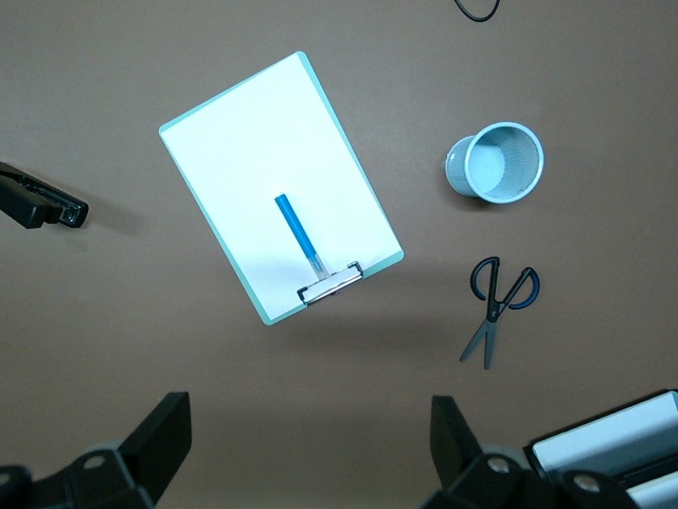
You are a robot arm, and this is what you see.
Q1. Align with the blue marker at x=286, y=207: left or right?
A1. Left

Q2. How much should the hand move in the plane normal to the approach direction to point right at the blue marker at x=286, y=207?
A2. 0.059 m left, 0.080 m up

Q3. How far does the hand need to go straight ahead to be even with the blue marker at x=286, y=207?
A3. 0.401 m

